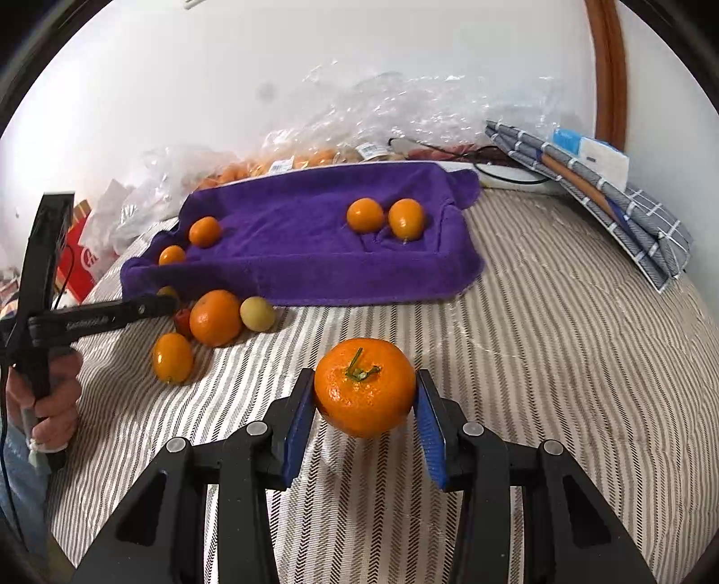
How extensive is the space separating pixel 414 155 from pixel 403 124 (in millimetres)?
57

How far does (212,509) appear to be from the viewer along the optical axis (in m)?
0.098

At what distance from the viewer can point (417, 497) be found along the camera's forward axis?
101 mm

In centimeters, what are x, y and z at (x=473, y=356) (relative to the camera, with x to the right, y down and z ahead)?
(6.4, 3.0, 15.2)

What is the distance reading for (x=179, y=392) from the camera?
154 millimetres

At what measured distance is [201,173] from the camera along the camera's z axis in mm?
386

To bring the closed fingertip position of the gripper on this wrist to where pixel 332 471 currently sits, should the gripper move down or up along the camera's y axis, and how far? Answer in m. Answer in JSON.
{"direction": "down", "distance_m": 0.043}

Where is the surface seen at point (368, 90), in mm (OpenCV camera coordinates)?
(7, -376, 380)

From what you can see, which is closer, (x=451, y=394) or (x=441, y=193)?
(x=451, y=394)

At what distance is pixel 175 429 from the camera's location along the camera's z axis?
13.3 centimetres

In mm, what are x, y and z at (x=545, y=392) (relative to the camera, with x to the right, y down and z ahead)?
(102, 49, 126)

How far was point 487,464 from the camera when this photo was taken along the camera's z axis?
6.0 centimetres

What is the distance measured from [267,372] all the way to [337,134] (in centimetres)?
41.9

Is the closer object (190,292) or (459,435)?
(459,435)

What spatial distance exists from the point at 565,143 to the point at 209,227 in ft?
1.707

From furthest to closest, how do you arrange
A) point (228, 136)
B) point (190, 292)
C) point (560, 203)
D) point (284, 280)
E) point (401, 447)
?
point (228, 136)
point (560, 203)
point (190, 292)
point (284, 280)
point (401, 447)

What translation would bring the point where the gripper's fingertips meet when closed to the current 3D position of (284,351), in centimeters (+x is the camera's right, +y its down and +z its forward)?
(-5.3, -0.6, 4.3)

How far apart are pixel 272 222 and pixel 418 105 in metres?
0.309

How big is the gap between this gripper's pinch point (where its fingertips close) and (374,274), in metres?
0.072

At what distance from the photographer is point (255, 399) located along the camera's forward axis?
14.9 cm

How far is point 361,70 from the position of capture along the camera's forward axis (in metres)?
0.365

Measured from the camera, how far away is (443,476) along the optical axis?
0.211 ft

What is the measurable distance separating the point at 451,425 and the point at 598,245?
28.1cm

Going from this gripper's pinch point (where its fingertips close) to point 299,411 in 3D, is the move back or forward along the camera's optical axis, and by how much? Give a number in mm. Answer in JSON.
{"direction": "back", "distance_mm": 42}

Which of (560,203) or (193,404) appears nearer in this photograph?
(193,404)

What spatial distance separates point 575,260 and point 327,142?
41.3 cm

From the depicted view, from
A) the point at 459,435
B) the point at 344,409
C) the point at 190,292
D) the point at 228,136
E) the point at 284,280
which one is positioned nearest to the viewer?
the point at 459,435
